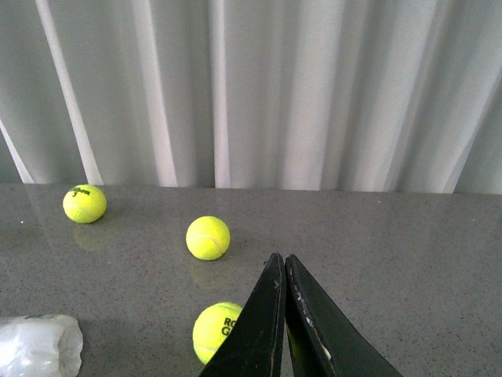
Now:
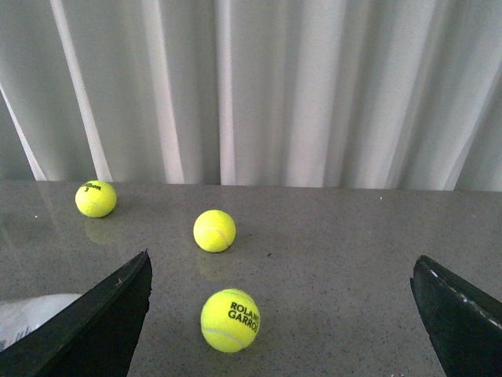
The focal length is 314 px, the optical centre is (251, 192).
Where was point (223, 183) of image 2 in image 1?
[217, 186]
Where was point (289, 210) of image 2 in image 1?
[286, 214]
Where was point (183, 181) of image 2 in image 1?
[176, 183]
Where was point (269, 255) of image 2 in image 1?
[264, 263]
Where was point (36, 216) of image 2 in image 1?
[22, 221]
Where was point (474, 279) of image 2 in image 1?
[476, 287]
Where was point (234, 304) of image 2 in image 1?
[227, 320]
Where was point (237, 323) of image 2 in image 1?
hidden
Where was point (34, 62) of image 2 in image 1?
[19, 60]
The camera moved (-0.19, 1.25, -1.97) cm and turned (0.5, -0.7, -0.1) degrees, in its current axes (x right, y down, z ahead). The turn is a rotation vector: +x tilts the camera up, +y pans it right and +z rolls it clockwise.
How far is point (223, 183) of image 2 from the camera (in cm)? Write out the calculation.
Match in image 1: (217, 186)
Lens distortion: small
With the camera's turn undone = (217, 186) rotated by (-0.5, 0.7, 0.1) degrees = (221, 189)
Shift in y = 189 - 183 = 6 px, too small to triangulate
Depth: about 72.1 cm
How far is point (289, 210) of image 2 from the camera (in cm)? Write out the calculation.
Match in image 1: (286, 214)
Lens distortion: small
With the camera's turn undone = (286, 214) rotated by (-0.5, 0.7, 0.1) degrees = (290, 217)
Shift in y = 217 - 210 = 7 px, too small to triangulate
Depth: about 62.7 cm
